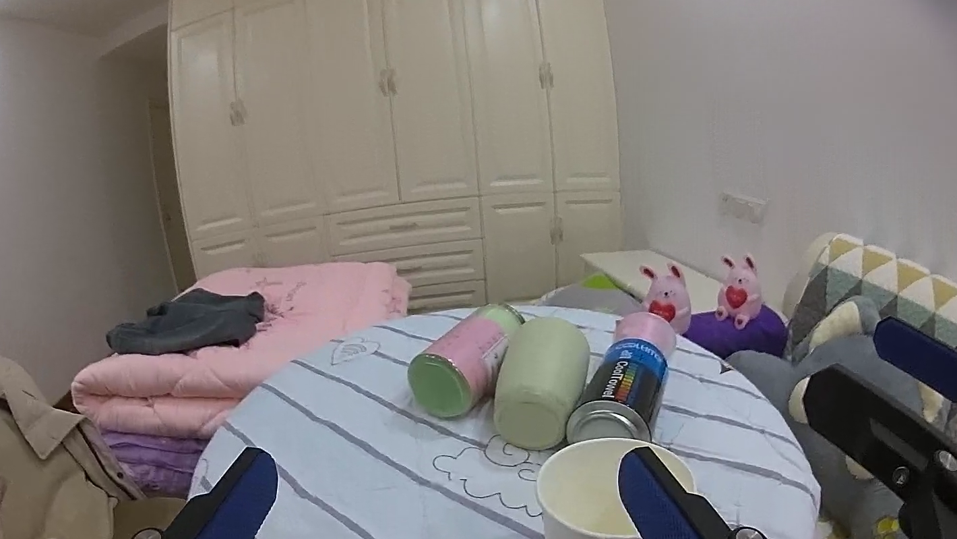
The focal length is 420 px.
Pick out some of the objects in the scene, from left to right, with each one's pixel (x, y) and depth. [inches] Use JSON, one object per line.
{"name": "purple folded blanket", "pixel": [161, 465], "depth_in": 34.1}
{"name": "pink quilt", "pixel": [190, 394], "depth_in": 33.5}
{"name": "dark gray clothing", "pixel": [197, 318], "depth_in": 38.7}
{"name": "pink and green can", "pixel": [461, 367], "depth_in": 13.5}
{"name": "light green bottle", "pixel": [543, 372], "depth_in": 12.3}
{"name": "pink rabbit figurine", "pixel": [667, 297], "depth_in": 28.5}
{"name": "pink rabbit figurine", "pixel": [739, 299], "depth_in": 29.9}

